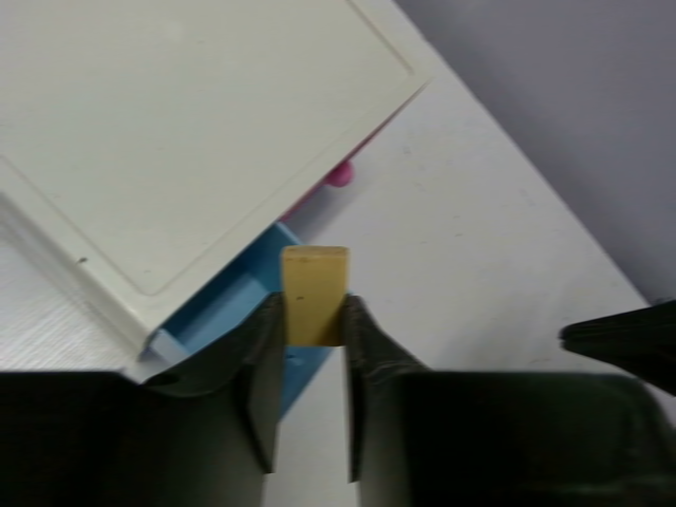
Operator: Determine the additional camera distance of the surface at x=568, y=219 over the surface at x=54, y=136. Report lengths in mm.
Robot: Just about 398 millimeters.
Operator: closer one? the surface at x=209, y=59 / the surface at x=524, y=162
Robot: The nearer one is the surface at x=209, y=59.
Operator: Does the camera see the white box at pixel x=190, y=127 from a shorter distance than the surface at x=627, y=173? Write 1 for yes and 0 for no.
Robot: 1
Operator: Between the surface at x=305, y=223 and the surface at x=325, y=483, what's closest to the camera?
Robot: The surface at x=325, y=483.
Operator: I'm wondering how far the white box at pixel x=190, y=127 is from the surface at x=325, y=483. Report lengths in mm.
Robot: The distance is about 278 millimeters.
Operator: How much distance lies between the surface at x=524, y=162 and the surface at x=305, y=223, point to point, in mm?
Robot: About 345 millimeters apart.
